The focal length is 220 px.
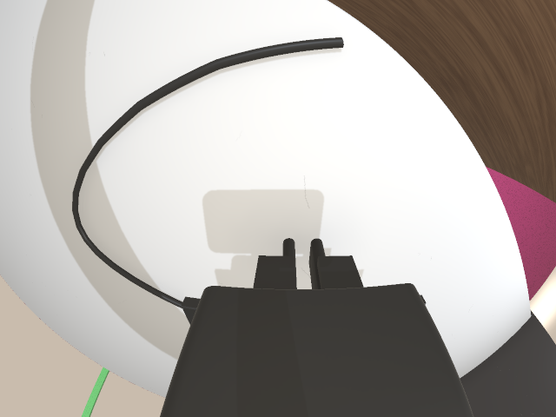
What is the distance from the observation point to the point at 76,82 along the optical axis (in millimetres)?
84

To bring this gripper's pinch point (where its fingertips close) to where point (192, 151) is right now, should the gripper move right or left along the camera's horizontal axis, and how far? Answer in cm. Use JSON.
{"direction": "left", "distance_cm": 6.0}

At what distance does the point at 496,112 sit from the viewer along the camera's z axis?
0.36 m

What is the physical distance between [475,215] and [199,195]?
0.20 m

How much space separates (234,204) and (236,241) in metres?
0.03

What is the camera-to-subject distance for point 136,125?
10.1 centimetres

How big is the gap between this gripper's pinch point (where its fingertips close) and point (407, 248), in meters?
0.08

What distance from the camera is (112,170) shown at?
11.2 centimetres

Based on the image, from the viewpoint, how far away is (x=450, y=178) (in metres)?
0.11

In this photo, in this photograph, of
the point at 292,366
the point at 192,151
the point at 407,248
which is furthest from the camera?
the point at 407,248

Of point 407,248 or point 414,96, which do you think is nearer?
point 414,96

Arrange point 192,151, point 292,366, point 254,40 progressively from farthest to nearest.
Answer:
point 192,151
point 254,40
point 292,366

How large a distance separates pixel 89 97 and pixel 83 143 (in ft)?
0.10

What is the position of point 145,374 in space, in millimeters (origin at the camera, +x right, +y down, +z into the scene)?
(-240, 301, 265)

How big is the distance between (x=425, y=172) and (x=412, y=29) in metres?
0.57

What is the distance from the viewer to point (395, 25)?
39.4 cm

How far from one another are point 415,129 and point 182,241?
158 mm

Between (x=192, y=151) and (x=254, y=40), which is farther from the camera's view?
(x=192, y=151)

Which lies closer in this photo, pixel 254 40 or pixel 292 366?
pixel 292 366

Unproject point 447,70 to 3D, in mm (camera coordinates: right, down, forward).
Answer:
(487, -394, 407)

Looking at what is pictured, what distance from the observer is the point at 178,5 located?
0.239 ft

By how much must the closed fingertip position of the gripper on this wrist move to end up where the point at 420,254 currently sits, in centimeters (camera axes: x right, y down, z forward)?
(9.2, 0.9, 1.3)

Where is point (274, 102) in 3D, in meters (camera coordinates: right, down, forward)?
(-0.001, -0.052, 0.099)

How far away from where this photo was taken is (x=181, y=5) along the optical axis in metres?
0.07

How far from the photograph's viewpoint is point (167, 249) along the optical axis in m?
0.14
